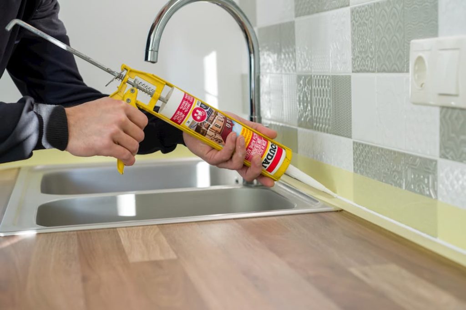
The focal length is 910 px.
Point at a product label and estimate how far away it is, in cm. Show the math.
Location: (221, 129)
Edge pixels: (168, 101), (283, 161)
Apparent size = √((283 - 168)² + (161 - 101)²) = 130 px
Physical size ≈ 20.9 cm
Depth = focal length · physical size / apparent size = 910 · 20.9 / 130 = 146.3 cm
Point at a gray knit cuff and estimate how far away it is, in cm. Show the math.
Location: (53, 126)
Edge pixels: (46, 104), (59, 149)
Apparent size = √((59 - 46)² + (149 - 104)²) = 47 px
Physical size ≈ 7.3 cm
Depth = focal length · physical size / apparent size = 910 · 7.3 / 47 = 141.3 cm
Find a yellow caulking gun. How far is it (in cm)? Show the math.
Location: (185, 112)
Edge pixels: (8, 23), (288, 166)
Apparent size = √((288 - 8)² + (166 - 23)²) = 314 px
Physical size ≈ 50.2 cm
Depth = focal length · physical size / apparent size = 910 · 50.2 / 314 = 145.5 cm
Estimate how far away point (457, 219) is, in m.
1.26
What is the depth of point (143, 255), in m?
1.28
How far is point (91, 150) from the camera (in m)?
1.42
